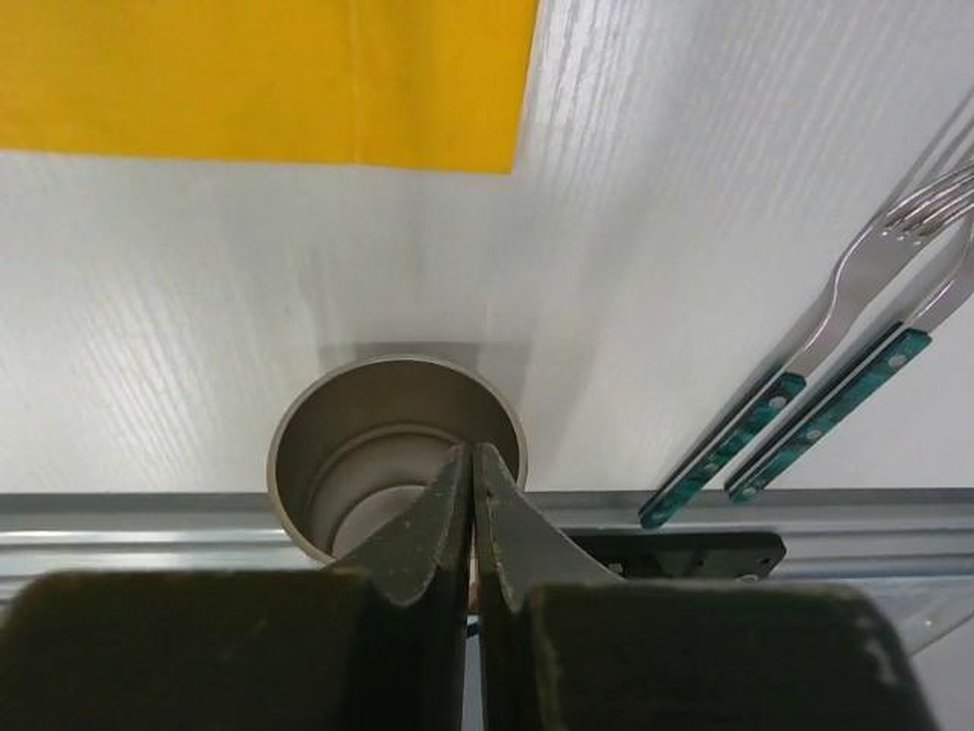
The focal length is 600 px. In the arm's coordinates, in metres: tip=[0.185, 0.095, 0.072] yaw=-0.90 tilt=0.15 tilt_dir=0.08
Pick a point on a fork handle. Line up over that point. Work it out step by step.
Fork handle: at (755, 411)
Spot straight below the gripper: (458, 303)
Error right in the image: about 0.115 m
Error up in the image: about -0.053 m
Image right, in the arm's axes = (cos(yaw), sin(yaw)) = (cos(-0.90), sin(-0.90)) = (0.622, -0.783)
Image up, in the arm's axes = (-sin(yaw), cos(yaw)) = (0.783, 0.622)
Move = error right * image right + error up * image up = 0.115 * (0.622, -0.783) + (-0.053) * (0.783, 0.622) = (0.030, -0.123) m
New position = tip + move = (0.185, 0.095) + (0.030, -0.123) = (0.215, -0.028) m
Length of the move = sqrt(0.030^2 + (-0.123)^2) = 0.127 m
Lined up to begin with (within 0.02 m)? 0.127 >= 0.02, so no
